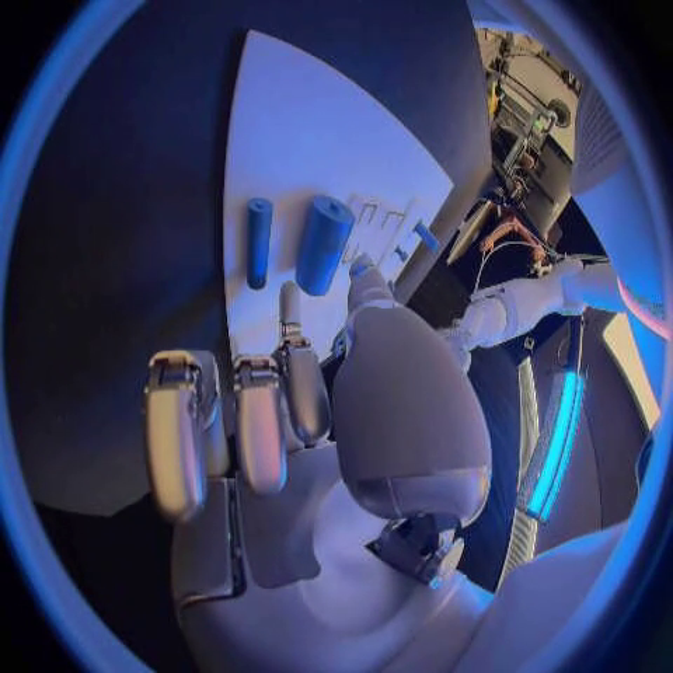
How far away does the spot at pixel [265, 132] sit from the point where this was shot? Tell me briefly. Close to 7.2 cm.
What depth does the camera see the spot at pixel [397, 195] at? Tell me briefly. Maybe 18.8 cm.
Compare the depth of the spot at pixel [355, 133] and the spot at pixel [380, 227]; which is closer to the camera? Tell me briefly. Closer: the spot at pixel [355, 133]
Of the spot at pixel [175, 247] and the spot at pixel [226, 283], which is a longer way from the camera? Tell me briefly. the spot at pixel [226, 283]
How far are the spot at pixel [226, 283] and the spot at pixel [265, 132] from each other? Tell me briefly. Best guess: 8.3 cm.
How far away does the spot at pixel [435, 187] sit from the point where this was shot? Answer in a sentence. That's 23.3 cm.
